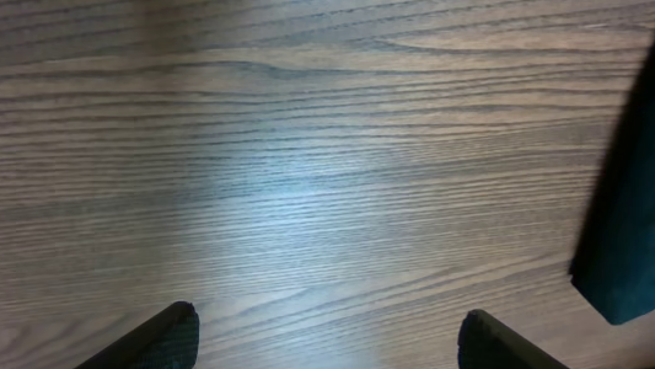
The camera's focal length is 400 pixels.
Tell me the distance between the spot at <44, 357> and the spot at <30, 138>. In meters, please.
~0.171 m
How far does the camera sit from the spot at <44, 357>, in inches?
Somewhere near 10.8 in.
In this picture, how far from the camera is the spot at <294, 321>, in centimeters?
Depth: 29.3 cm.
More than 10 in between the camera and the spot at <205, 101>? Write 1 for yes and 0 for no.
0
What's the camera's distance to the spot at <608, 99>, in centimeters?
22.7 cm.
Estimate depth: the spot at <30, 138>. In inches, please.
About 7.5 in.
